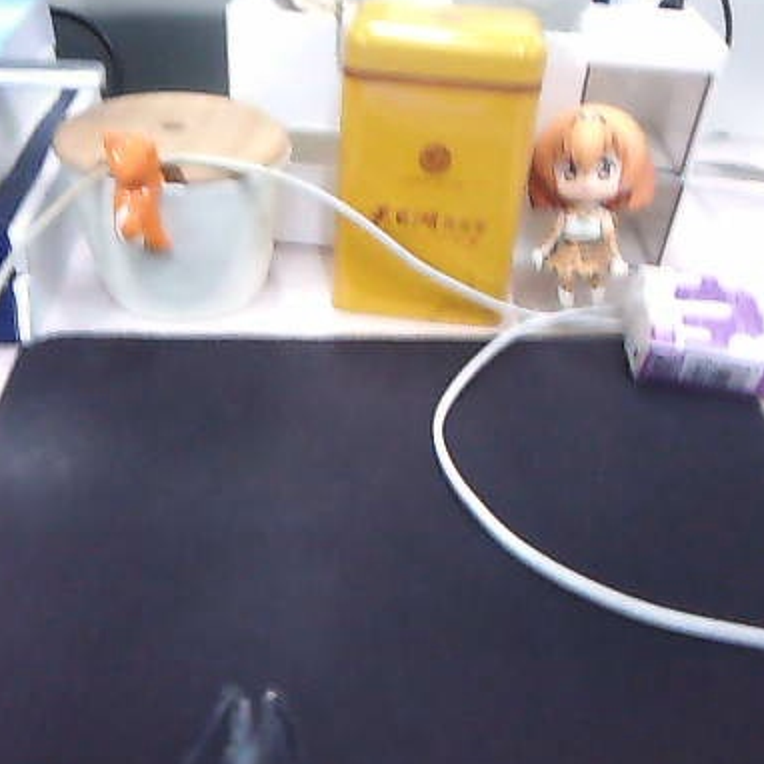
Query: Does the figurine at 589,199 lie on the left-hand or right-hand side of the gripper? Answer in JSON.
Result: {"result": "right"}
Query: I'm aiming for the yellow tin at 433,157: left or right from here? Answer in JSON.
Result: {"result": "right"}
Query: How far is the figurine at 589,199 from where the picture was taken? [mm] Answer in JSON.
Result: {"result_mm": 420}
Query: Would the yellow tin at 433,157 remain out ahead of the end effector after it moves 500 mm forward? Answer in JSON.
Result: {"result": false}
